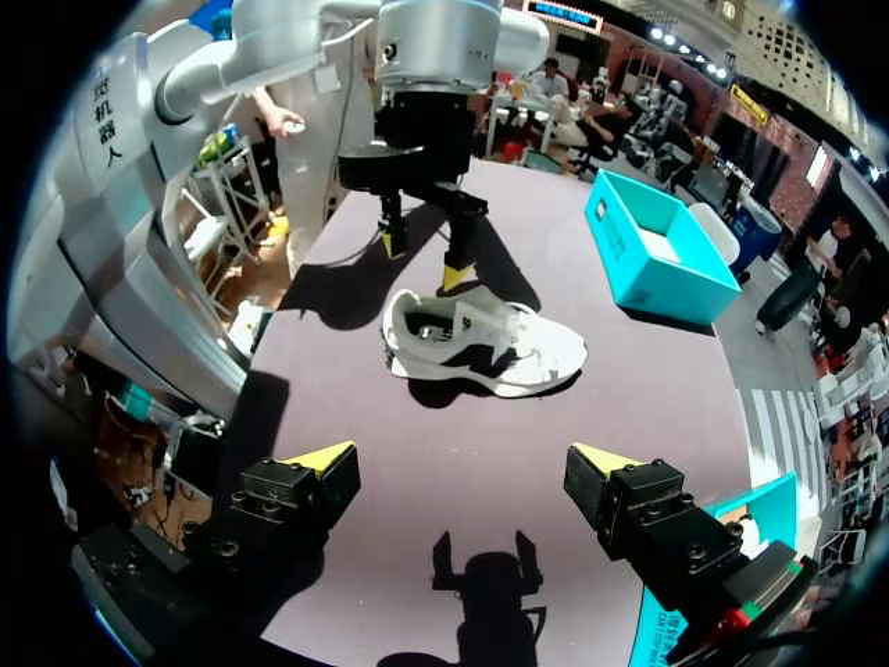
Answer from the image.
An instruction says 'move ___ from the shoe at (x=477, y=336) to reach the teal shoebox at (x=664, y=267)' in the camera's view. Which word would make it wrong, right or left?
a. left b. right
=> a
If a scanner bar swept this photo starting at its right side, which would it pass over sooner, the shoe or the teal shoebox?
a. the teal shoebox b. the shoe
=> a
